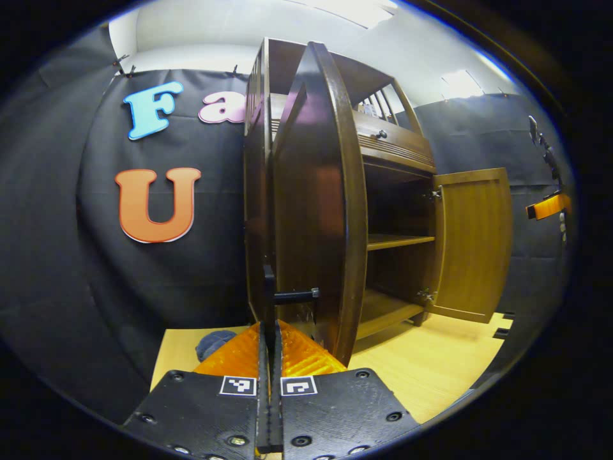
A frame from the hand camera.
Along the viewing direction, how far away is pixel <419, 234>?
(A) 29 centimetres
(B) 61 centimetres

(B) 61 centimetres

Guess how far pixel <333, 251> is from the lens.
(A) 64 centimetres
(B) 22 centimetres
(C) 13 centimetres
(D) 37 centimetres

(C) 13 centimetres

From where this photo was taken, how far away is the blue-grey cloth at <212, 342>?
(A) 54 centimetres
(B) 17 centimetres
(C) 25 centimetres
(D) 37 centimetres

(C) 25 centimetres

